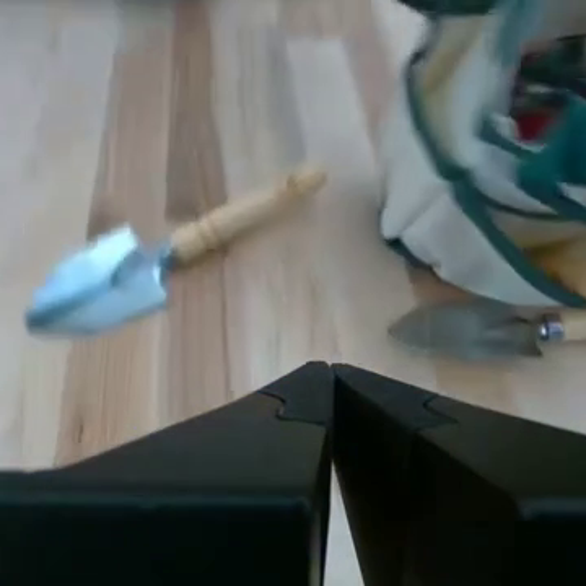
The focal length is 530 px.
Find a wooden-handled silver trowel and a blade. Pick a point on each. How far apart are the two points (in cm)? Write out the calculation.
Wooden-handled silver trowel: pixel (104, 290), depth ≈ 26.8 cm
Blade: pixel (472, 331), depth ≈ 26.3 cm
Offset across the image ≈ 18.6 cm
Depth offset = 26.8 - 26.3 = 0.5 cm
Total distance = √(offset across the image² + depth offset²) = √(18.6² + 0.5²) = 18.6 cm
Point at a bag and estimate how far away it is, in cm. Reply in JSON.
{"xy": [463, 178], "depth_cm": 21.7}
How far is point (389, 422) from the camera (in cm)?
6.9
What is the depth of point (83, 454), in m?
0.227
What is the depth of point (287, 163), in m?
0.331
